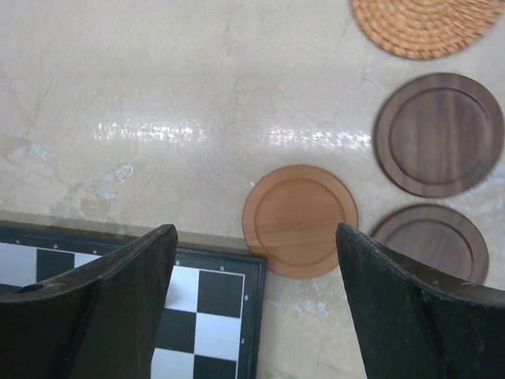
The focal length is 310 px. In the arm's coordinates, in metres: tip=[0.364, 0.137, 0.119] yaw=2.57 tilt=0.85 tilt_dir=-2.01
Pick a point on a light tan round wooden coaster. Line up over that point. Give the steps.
Light tan round wooden coaster: at (295, 208)
Where the gripper would land: (275, 212)
Gap right in the image ~ 0.015 m
Gap up in the image ~ 0.003 m
Image right, in the arm's axes = (cos(yaw), sin(yaw)) = (cos(2.57), sin(2.57)) = (-0.841, 0.541)
Image up, in the arm's axes = (-sin(yaw), cos(yaw)) = (-0.541, -0.841)
Move = gap right * image right + gap up * image up = 0.015 * (-0.841, 0.541) + 0.003 * (-0.541, -0.841) = (-0.014, 0.006) m
New position = tip + move = (0.364, 0.137) + (-0.014, 0.006) = (0.350, 0.143) m
Distance to move = sqrt((-0.014)**2 + 0.006**2) = 0.015 m
Lined up to begin with (within 0.02 m)? 0.015 < 0.02, so yes
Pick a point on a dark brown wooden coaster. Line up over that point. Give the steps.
Dark brown wooden coaster: at (439, 133)
Where the gripper would land: (275, 212)
Gap right in the image ~ 0.119 m
Gap up in the image ~ 0.059 m
Image right, in the arm's axes = (cos(yaw), sin(yaw)) = (cos(2.57), sin(2.57)) = (-0.841, 0.541)
Image up, in the arm's axes = (-sin(yaw), cos(yaw)) = (-0.541, -0.841)
Move = gap right * image right + gap up * image up = 0.119 * (-0.841, 0.541) + 0.059 * (-0.541, -0.841) = (-0.132, 0.015) m
New position = tip + move = (0.364, 0.137) + (-0.132, 0.015) = (0.232, 0.152) m
Distance to move = sqrt((-0.132)**2 + 0.015**2) = 0.133 m
Lined up to begin with (within 0.02 m)? 0.133 >= 0.02, so no
